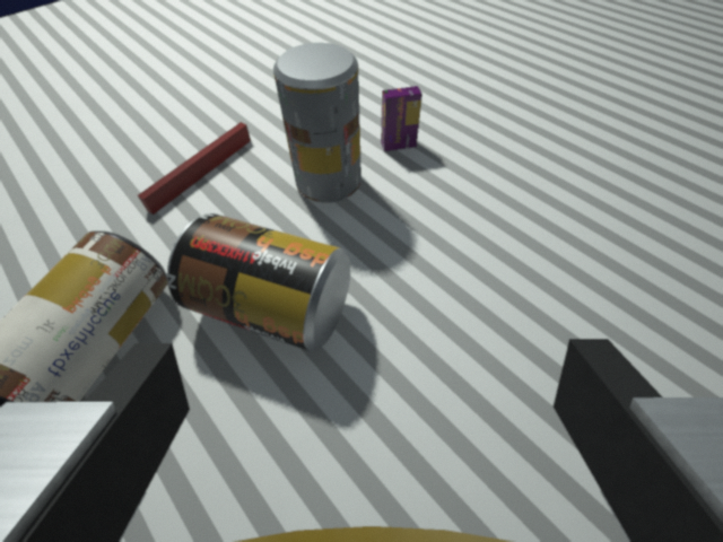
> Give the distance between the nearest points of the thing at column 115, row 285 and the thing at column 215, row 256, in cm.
2.1 cm
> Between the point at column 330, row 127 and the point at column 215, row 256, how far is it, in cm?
13.9 cm
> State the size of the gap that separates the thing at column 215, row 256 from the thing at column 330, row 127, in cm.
7.9 cm
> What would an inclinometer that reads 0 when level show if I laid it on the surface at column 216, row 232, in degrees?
7°
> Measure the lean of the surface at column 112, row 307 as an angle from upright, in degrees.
25°
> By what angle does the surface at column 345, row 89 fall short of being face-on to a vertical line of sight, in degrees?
90°
